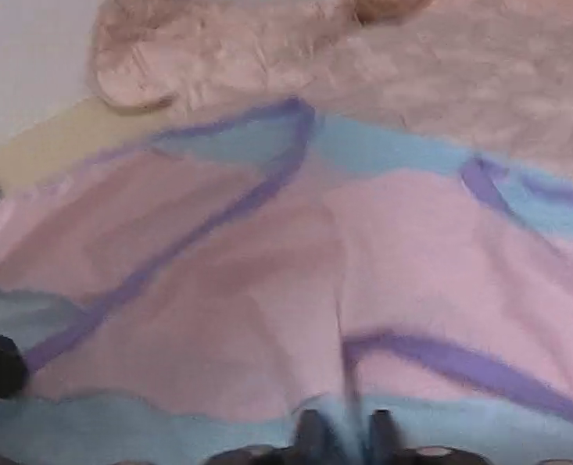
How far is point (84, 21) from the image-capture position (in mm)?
611

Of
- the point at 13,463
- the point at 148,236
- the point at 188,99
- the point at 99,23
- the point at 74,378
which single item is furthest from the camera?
the point at 99,23

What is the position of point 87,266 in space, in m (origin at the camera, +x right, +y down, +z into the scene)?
(-0.104, 0.016, 0.294)

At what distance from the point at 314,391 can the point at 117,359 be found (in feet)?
0.286

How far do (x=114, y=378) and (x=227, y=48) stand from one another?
51.9cm

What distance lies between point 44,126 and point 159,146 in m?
0.218

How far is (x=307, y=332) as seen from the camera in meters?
0.216

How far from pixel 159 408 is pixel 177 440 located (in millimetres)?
18

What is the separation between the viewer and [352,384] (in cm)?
19.2

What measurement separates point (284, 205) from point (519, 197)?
123 mm

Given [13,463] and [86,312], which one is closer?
[13,463]

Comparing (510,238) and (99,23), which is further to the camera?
(99,23)

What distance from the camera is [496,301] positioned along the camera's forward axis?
0.219 m

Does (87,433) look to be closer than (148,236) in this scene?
Yes

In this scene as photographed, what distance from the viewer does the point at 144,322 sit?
0.243 metres

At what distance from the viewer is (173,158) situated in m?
0.410

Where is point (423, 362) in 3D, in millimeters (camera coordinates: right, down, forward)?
(48, 45, 197)

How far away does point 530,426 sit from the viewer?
6.53 inches

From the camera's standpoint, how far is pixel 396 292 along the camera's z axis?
23.3cm

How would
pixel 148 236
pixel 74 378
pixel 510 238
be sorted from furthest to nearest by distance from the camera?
1. pixel 148 236
2. pixel 510 238
3. pixel 74 378

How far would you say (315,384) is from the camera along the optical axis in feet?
0.620

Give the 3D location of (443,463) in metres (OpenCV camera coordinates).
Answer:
(0.027, 0.040, 0.093)

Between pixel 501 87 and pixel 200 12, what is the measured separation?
0.438 m
